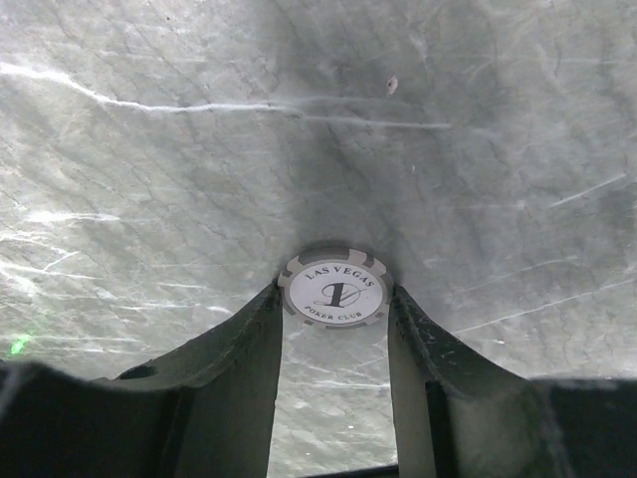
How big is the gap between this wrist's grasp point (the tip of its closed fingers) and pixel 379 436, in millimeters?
123

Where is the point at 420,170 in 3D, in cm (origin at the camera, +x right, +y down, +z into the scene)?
(2.8, -1.8, 11.4)

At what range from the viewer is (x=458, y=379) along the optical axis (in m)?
0.069

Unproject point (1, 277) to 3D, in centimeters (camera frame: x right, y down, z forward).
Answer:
(-10.8, 1.3, 15.6)

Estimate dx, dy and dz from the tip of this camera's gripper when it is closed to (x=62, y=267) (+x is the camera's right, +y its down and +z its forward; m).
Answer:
(-0.092, -0.009, 0.001)

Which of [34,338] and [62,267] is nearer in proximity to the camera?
[62,267]

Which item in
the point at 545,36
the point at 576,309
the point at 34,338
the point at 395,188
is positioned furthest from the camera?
the point at 34,338

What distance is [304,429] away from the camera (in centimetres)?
22.8

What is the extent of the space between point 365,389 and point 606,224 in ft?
0.403

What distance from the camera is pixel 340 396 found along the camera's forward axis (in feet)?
0.662

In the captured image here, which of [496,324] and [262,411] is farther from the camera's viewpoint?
[496,324]

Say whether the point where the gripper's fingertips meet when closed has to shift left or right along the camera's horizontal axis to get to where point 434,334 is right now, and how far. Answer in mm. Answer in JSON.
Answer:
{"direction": "right", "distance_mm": 20}

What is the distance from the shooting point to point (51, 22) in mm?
96

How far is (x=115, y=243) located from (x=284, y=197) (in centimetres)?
5.8

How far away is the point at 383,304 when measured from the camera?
14.7 centimetres

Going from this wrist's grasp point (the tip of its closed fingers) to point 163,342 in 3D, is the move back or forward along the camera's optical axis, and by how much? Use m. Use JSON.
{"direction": "forward", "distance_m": 0.029}

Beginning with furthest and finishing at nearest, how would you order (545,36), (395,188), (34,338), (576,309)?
(34,338) → (576,309) → (395,188) → (545,36)

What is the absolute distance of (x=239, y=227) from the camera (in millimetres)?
133

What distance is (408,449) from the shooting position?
8.6 centimetres

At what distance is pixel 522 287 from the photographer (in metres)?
0.142

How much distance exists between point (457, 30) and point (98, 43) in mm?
78

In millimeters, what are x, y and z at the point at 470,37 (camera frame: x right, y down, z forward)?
(33, -44, 90)

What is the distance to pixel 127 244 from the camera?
0.462 feet

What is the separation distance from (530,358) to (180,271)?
0.466 ft

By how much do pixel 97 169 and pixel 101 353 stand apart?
0.321 feet

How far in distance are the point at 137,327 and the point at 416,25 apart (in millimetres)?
146

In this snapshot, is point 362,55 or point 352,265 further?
point 352,265
